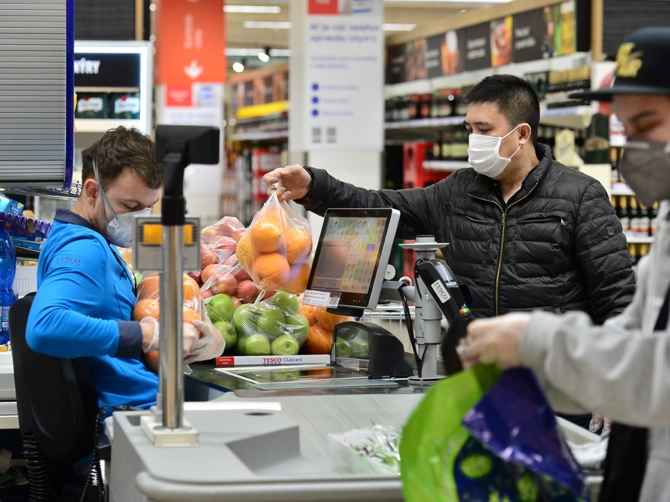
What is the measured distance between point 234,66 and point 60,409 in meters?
19.6

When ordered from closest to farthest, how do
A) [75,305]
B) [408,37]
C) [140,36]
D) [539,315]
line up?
[539,315]
[75,305]
[140,36]
[408,37]

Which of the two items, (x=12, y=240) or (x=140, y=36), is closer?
(x=12, y=240)

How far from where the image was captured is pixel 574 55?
7391 mm

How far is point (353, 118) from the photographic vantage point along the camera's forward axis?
8433mm

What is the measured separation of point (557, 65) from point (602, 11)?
2.05 ft

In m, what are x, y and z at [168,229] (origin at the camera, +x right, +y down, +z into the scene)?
(-0.32, -0.04, 1.75)

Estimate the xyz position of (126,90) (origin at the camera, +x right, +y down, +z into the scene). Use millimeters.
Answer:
(-1181, -910, 5244)

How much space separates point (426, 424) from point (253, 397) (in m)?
1.02

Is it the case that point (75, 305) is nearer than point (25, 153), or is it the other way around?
point (75, 305)

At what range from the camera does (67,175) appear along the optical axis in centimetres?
326

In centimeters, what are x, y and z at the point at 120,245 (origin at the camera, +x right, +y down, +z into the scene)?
(-63, -2, 270)

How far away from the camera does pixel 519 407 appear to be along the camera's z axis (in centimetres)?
143

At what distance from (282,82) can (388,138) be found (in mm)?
3504

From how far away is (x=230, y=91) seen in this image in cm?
1761

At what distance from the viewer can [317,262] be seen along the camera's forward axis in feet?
9.58

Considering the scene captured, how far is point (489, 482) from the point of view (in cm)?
144

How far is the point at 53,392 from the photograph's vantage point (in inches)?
102

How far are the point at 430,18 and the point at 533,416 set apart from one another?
643 inches

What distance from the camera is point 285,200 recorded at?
316cm

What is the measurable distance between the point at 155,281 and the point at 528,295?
117cm

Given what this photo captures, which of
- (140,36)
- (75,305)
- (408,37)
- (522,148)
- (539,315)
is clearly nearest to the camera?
(539,315)

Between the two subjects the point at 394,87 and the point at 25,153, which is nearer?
the point at 25,153
